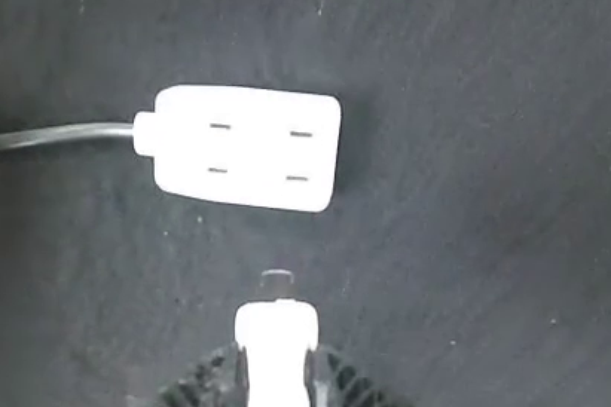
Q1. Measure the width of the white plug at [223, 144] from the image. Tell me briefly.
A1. roughly 30mm

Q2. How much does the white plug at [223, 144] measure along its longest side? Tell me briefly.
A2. 56mm.

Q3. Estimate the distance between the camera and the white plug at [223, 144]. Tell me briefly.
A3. Estimated at 179mm.

